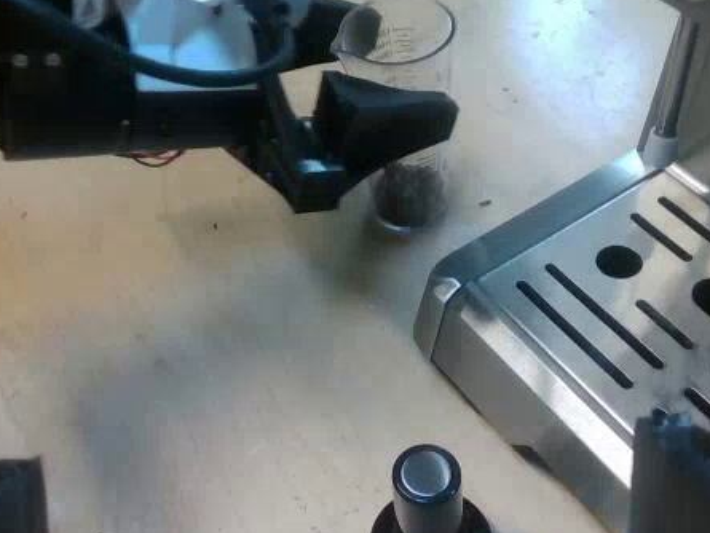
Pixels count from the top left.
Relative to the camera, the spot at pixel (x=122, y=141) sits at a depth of 37 centimeters.
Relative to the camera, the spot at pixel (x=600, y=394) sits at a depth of 38 centimeters.
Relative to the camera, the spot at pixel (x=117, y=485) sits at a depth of 43 centimeters.
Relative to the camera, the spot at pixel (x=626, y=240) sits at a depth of 43 centimeters.
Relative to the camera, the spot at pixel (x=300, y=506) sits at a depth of 42 centimeters.
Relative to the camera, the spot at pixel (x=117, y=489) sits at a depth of 43 centimeters.
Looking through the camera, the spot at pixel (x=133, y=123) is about 37 centimeters away.
